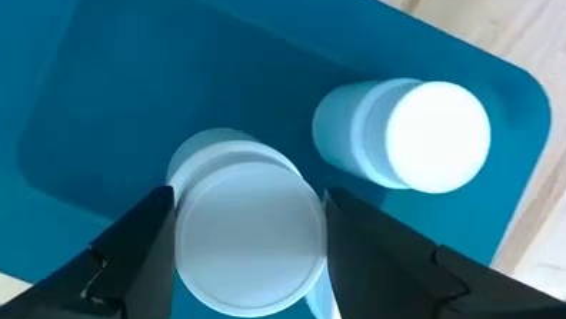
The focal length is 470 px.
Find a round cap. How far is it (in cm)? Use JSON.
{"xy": [250, 222], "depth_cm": 10.0}
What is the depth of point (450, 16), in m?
0.22
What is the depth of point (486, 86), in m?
0.16
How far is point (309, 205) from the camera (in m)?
0.10
